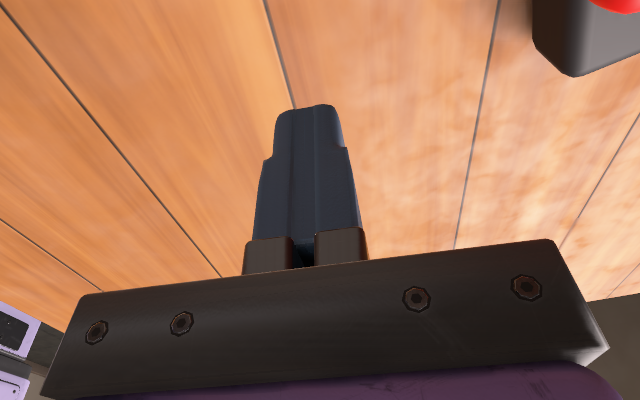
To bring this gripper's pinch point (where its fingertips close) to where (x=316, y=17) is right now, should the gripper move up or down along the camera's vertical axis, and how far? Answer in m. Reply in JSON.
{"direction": "up", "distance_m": 0.084}

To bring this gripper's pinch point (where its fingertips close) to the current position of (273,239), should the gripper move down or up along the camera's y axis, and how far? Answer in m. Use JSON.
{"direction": "down", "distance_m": 0.027}

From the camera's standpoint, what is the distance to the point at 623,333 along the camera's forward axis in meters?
2.38

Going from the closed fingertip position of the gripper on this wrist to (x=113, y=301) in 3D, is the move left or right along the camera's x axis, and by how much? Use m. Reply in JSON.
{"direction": "left", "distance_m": 0.041}

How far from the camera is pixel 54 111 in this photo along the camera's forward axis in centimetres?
22.9

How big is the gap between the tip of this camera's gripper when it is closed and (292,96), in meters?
0.12

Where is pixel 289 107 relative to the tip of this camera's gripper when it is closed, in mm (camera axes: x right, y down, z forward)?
(-20, -45, 114)

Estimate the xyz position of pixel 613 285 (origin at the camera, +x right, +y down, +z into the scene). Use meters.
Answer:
(0.430, 0.125, 0.527)

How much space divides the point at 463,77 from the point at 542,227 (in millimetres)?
236

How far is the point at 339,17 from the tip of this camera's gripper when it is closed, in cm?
11.3

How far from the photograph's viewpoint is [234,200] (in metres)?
0.31

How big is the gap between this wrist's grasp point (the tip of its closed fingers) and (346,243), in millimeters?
60

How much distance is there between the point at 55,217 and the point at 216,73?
0.20 metres

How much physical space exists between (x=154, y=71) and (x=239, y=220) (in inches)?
5.92

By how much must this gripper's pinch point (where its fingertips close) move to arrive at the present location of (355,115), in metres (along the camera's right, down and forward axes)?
(0.026, -0.042, 0.125)

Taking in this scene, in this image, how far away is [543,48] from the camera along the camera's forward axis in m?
0.20

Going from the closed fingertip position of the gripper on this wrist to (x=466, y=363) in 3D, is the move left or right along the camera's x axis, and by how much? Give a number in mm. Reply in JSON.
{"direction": "right", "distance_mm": 24}

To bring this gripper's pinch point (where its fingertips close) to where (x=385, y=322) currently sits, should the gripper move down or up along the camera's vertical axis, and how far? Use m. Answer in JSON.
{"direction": "down", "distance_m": 0.039}

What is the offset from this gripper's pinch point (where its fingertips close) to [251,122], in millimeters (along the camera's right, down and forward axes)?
(-46, -36, 120)

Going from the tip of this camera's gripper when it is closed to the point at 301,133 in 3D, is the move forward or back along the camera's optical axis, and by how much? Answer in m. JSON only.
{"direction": "back", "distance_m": 0.023}
